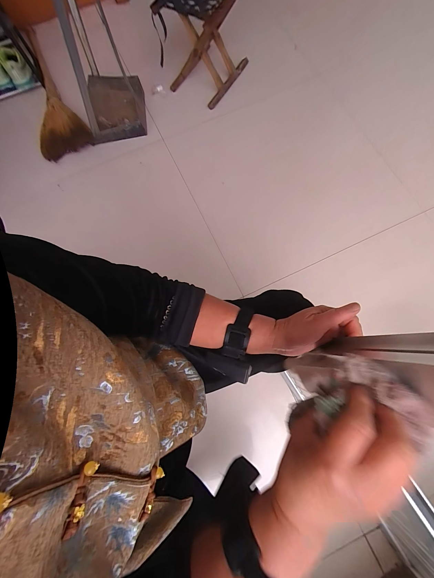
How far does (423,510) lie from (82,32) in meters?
1.582

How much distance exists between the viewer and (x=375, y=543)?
70.8cm

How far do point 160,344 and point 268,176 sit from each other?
1.321 metres

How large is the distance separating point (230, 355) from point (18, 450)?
0.252 m

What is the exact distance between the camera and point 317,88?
1.182m

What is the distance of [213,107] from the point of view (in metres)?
1.164

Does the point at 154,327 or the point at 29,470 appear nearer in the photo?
the point at 29,470

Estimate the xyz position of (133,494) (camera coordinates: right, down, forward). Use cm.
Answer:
(-8.0, 19.7, 22.8)

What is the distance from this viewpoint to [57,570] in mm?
167

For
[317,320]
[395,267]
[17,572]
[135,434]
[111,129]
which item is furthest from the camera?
[111,129]

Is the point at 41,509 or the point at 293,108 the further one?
the point at 293,108

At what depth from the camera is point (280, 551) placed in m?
0.208

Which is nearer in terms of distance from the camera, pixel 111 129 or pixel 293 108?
pixel 111 129

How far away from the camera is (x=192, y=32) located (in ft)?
3.667

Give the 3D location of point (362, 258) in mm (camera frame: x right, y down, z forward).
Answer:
(647, -137, 1055)

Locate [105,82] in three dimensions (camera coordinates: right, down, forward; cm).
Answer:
(-53.4, -98.9, 113.7)

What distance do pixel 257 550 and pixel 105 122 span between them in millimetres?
1478

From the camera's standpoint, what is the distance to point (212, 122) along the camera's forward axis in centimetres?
119.7

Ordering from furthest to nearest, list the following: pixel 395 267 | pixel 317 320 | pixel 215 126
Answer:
1. pixel 215 126
2. pixel 395 267
3. pixel 317 320

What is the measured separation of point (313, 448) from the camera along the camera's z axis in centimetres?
20.7

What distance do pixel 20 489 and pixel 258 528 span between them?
20.2 cm

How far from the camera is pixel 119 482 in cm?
22.4

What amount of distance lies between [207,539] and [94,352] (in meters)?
0.243
